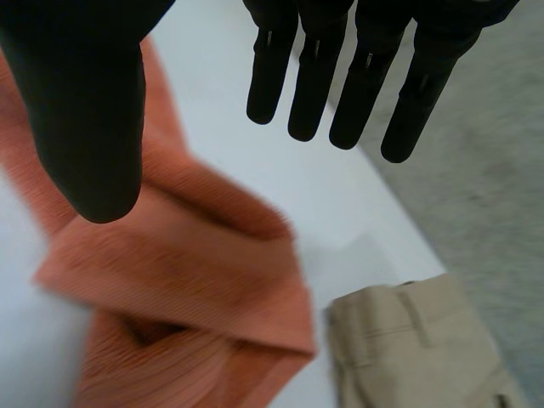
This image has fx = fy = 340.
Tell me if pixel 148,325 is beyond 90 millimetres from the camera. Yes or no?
yes
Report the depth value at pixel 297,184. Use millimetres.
425 millimetres or so.
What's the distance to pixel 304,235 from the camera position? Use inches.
Somewhere near 15 inches.
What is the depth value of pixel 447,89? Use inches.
Maybe 21 inches.
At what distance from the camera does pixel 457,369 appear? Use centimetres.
Depth: 28 centimetres.
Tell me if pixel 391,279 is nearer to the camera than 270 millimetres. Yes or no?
no
